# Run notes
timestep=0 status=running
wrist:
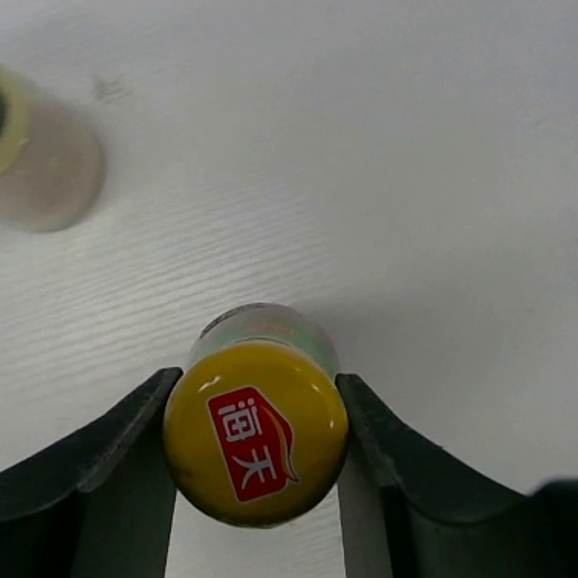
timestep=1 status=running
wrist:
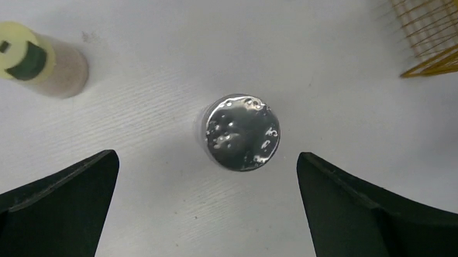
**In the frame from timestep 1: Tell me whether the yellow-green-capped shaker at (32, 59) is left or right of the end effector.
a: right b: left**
b

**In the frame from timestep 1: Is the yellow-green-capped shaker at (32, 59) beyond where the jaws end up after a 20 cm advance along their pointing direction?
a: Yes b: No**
b

